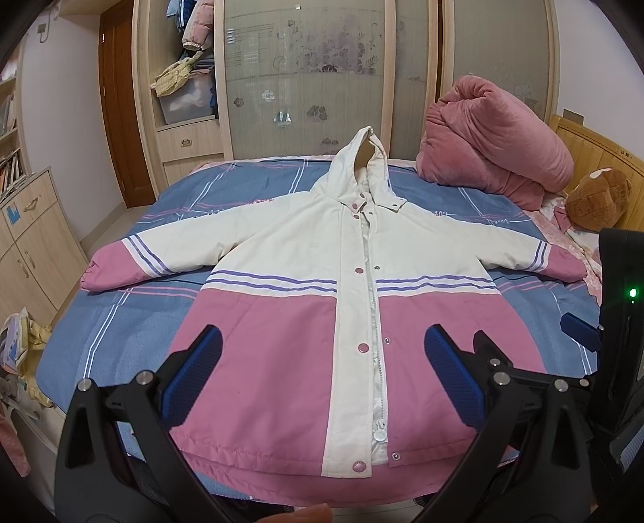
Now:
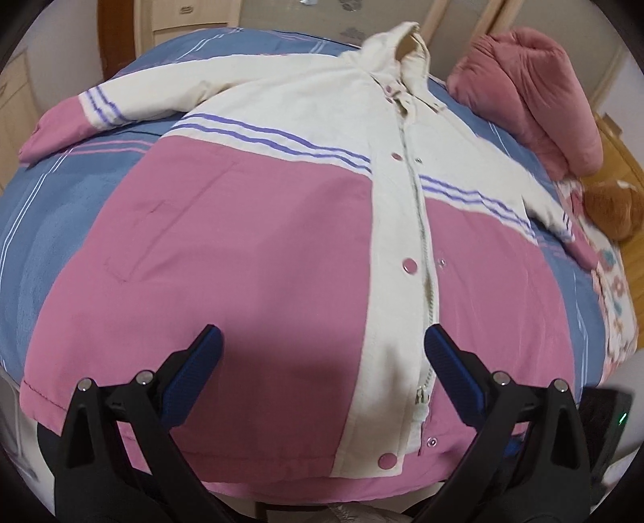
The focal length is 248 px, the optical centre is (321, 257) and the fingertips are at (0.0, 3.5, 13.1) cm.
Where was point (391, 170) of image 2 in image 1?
[353, 284]
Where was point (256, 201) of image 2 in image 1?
[265, 326]
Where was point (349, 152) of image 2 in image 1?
[321, 280]
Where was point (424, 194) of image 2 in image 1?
[378, 294]
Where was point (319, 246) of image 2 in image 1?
[302, 347]
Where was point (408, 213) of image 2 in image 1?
[363, 314]
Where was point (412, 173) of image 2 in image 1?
[370, 281]
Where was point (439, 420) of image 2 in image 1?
[397, 441]
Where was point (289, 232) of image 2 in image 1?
[284, 342]
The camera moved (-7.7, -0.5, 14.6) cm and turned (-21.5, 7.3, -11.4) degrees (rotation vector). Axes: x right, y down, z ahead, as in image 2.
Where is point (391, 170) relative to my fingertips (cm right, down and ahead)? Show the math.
Same point in image 1: (353, 284)
Lens distortion: too large to triangulate
Estimated depth ≈ 26.8 cm
Right of the camera ≈ 8.2 cm
Down from the camera ≈ -10.0 cm
From the fingertips = (right, down, depth) − fingertips = (8.2, -10.0, 26.8) − (0.0, 3.5, 13.1) = (8.2, -13.5, 13.7) cm
Would closing now pinch that exact spot? no
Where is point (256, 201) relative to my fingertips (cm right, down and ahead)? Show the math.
Same point in image 1: (265, 326)
Lens distortion: too large to triangulate
Estimated depth ≈ 18.8 cm
Right of the camera ≈ -5.1 cm
Down from the camera ≈ -4.4 cm
From the fingertips = (right, down, depth) − fingertips = (-5.1, -4.4, 18.8) − (0.0, 3.5, 13.1) = (-5.1, -7.9, 5.7) cm
Would closing now pinch that exact spot? no
